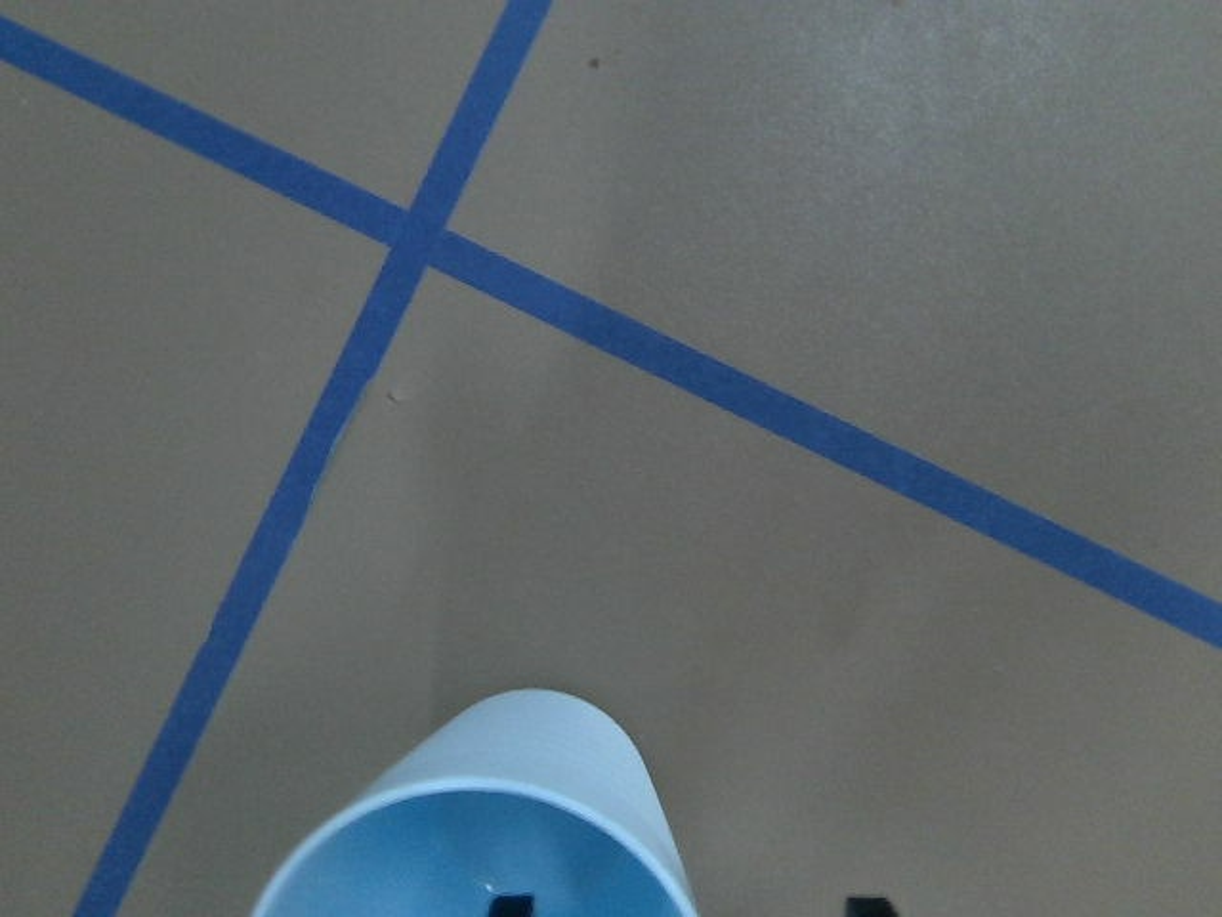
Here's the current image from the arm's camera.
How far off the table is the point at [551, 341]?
0.0 centimeters.

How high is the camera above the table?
21.6 centimeters.

